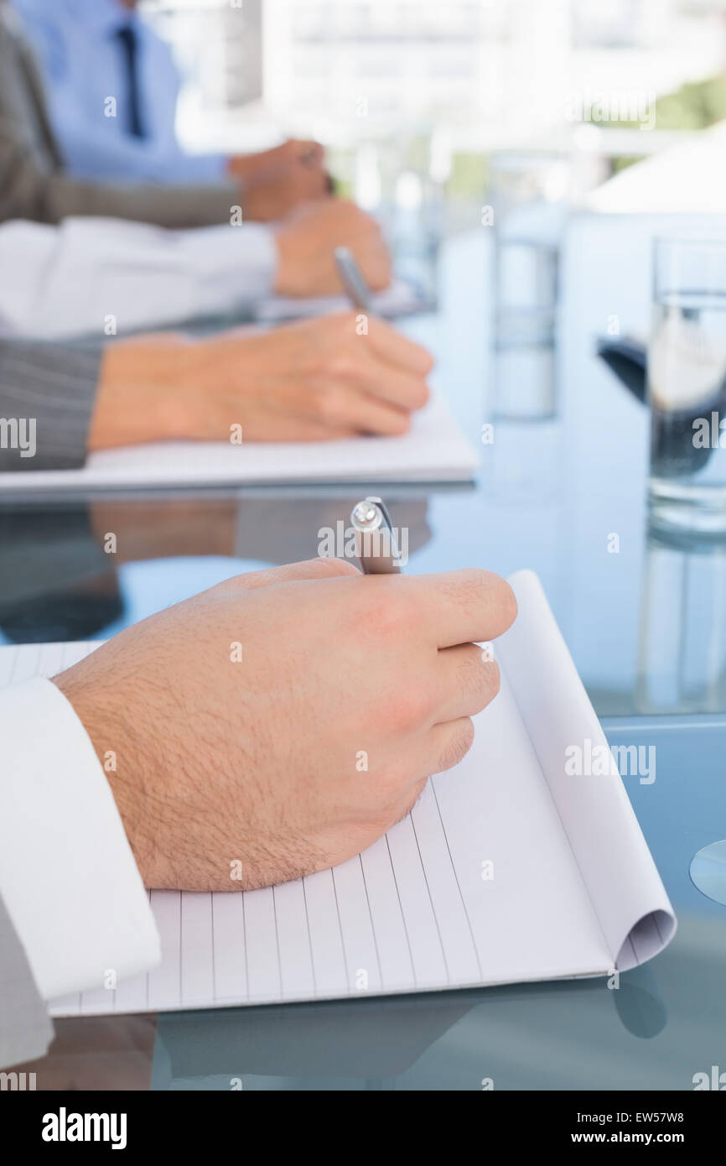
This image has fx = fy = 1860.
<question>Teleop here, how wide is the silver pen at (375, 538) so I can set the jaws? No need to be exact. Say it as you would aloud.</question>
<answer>One centimetre</answer>
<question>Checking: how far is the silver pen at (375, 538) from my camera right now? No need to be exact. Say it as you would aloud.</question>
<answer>Fifty-five centimetres</answer>
